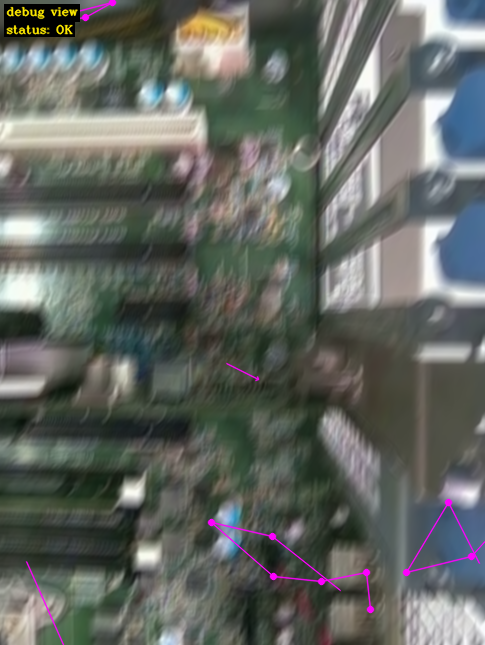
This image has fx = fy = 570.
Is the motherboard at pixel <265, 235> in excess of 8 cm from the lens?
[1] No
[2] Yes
2
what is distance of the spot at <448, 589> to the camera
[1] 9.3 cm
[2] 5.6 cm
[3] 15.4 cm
1
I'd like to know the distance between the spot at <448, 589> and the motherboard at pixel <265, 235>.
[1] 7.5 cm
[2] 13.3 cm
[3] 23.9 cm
2
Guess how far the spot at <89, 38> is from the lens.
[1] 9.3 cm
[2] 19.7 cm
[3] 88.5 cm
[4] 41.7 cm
2
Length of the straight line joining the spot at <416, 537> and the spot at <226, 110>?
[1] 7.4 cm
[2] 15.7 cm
2
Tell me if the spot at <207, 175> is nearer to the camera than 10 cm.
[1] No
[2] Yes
1
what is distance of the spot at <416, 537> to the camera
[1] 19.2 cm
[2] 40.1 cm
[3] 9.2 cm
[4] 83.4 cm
3
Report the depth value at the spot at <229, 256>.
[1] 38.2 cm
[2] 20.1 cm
2
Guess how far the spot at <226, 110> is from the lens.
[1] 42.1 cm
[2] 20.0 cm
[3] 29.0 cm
2
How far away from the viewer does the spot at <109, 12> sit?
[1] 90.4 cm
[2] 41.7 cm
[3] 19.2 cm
3
